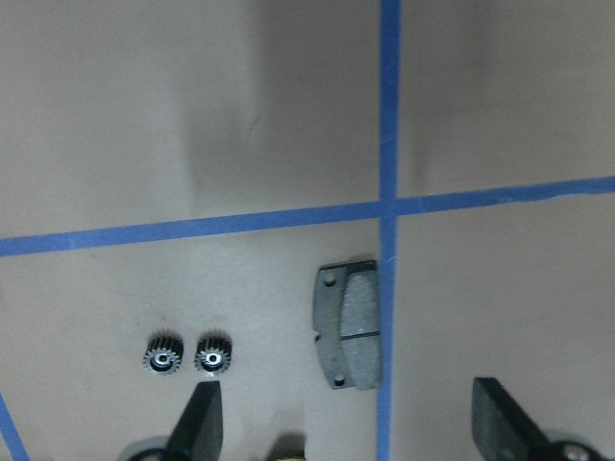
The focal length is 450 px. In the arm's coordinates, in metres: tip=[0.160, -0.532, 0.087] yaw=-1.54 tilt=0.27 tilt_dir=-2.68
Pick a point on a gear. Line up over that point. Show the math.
Gear: at (165, 350)
Going straight down, the gripper lands at: (310, 267)
Error right in the image ≈ -0.086 m
Error up in the image ≈ -0.042 m
Image right, in the arm's axes = (cos(yaw), sin(yaw)) = (cos(-1.54), sin(-1.54)) = (0.031, -1.000)
Image up, in the arm's axes = (-sin(yaw), cos(yaw)) = (1.000, 0.031)
Move = error right × image right + error up × image up = -0.086 × (0.031, -1.000) + (-0.042) × (1.000, 0.031) = (-0.045, 0.085) m
Target = tip + move = (0.160, -0.532) + (-0.045, 0.085) = (0.115, -0.447) m
Length of the move = √((-0.045)² + 0.085²) = 0.096 m
Lined up before moving (within 0.02 m)? 0.096 ≥ 0.02, so no
